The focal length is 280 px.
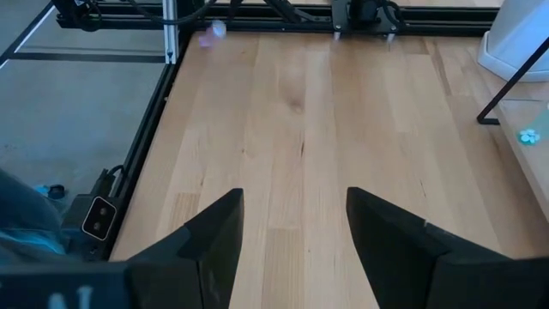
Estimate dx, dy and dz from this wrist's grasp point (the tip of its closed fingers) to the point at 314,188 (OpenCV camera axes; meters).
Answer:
(0.045, 0.033, 0.272)

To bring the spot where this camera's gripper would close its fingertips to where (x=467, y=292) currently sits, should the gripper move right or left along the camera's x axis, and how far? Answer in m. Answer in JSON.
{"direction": "right", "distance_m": 0.026}

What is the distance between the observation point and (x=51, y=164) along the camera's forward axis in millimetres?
1411

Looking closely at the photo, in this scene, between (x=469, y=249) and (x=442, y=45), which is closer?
(x=469, y=249)

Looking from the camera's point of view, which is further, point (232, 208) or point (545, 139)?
point (545, 139)

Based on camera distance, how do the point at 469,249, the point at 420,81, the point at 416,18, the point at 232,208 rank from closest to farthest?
1. the point at 469,249
2. the point at 232,208
3. the point at 420,81
4. the point at 416,18

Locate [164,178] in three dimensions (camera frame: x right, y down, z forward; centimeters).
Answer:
(-15.7, 3.9, 39.8)

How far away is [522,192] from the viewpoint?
36.8 cm

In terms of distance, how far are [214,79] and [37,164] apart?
56.83 inches

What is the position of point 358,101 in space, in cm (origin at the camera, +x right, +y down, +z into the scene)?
(14.2, -8.3, 46.6)

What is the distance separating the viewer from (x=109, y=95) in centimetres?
167.6

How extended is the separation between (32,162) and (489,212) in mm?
1857

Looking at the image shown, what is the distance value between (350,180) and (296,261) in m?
0.13

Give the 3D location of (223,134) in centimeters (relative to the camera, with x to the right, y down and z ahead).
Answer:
(-7.9, -2.6, 43.7)

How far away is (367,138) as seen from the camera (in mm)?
424

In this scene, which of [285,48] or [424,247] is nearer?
[424,247]

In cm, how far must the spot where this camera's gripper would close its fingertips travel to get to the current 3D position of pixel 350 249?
26.1

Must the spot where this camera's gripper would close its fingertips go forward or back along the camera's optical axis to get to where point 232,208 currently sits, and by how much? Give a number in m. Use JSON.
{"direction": "back", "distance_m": 0.026}

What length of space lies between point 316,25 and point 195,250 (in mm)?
580

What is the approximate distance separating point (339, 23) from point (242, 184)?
0.38 metres

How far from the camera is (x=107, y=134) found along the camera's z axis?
150.8 centimetres

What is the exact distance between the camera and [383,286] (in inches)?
3.31

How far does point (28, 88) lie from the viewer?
1731mm

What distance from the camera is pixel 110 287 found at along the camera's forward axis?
0.04 meters

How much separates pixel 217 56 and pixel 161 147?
0.22 metres

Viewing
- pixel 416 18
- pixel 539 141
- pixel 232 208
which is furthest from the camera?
pixel 416 18

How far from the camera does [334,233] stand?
0.35 meters
